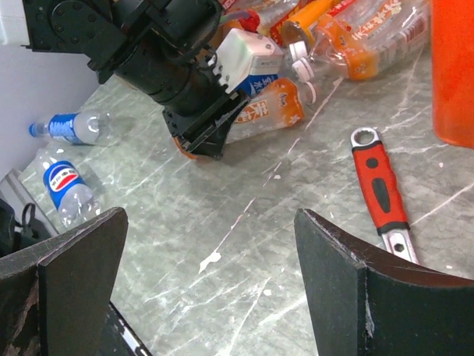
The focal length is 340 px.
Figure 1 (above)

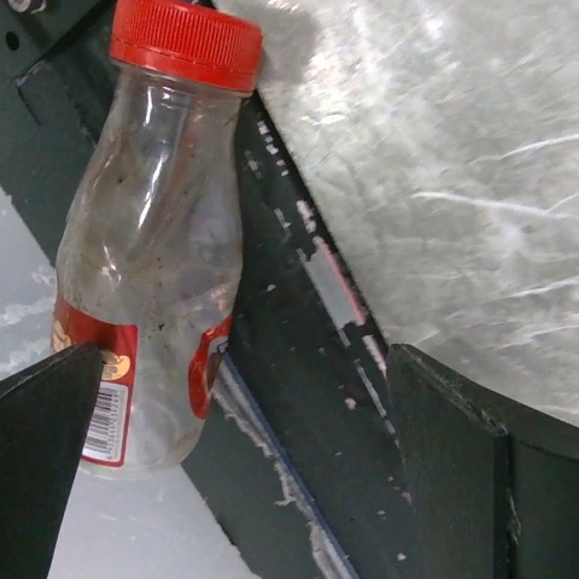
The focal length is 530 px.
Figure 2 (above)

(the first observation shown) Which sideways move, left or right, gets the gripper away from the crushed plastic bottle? left
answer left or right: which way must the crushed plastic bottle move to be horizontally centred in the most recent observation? right
